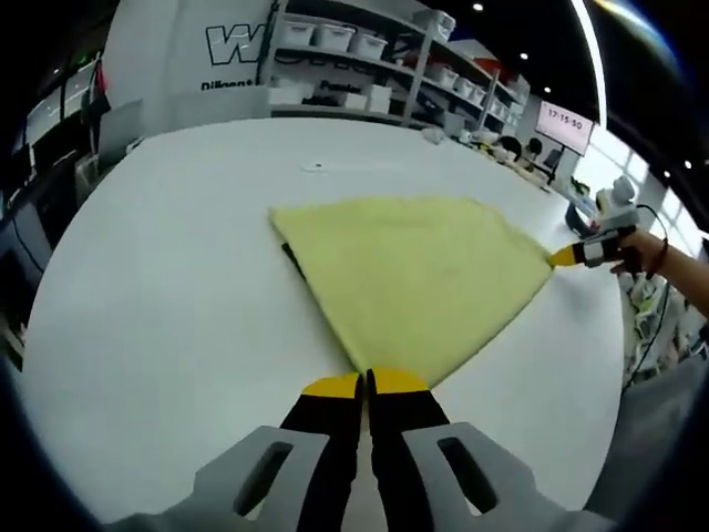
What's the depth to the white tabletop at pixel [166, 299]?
5.5 in.
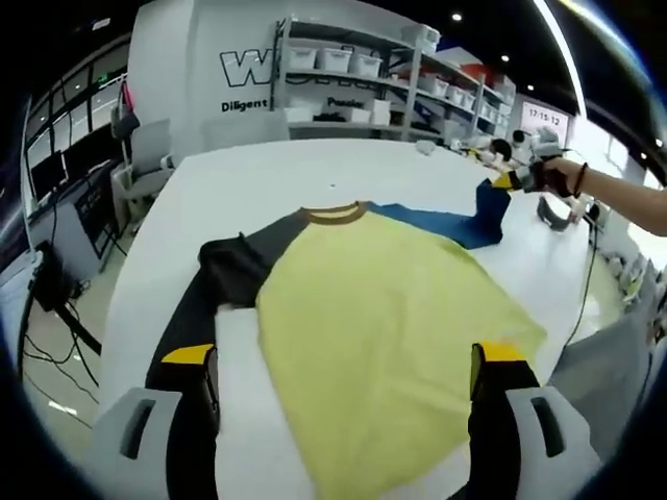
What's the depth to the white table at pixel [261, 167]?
24.8 in.
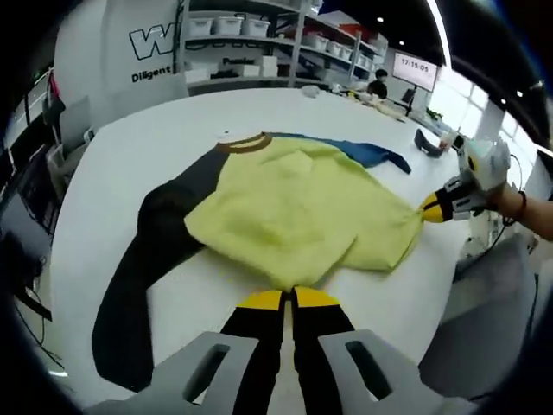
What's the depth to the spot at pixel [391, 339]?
5.6 in.
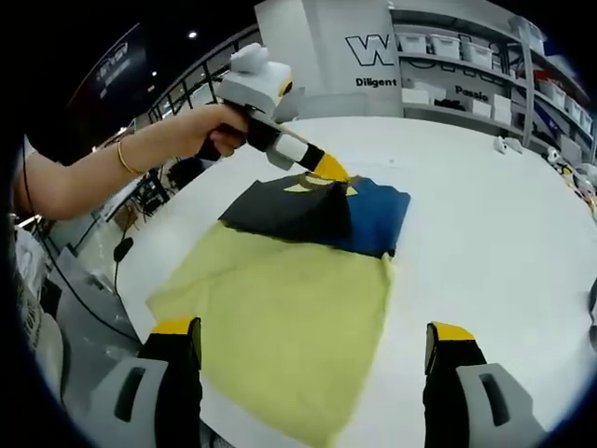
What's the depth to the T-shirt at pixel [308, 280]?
9.7 in.
